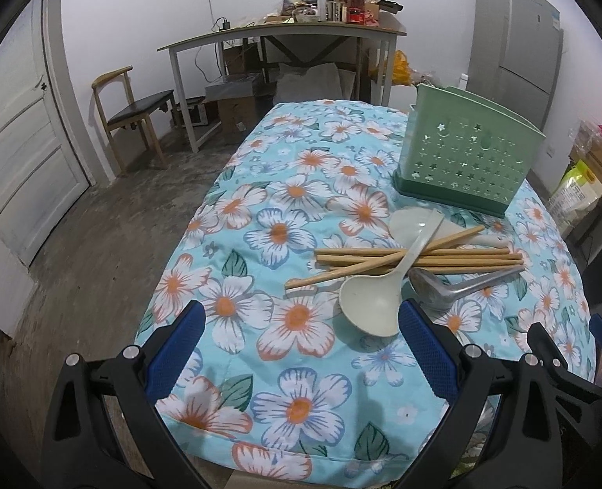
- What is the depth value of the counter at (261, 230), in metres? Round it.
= 0.2
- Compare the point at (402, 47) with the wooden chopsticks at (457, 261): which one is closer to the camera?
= wooden chopsticks at (457, 261)
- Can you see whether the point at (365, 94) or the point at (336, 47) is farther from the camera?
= point at (365, 94)
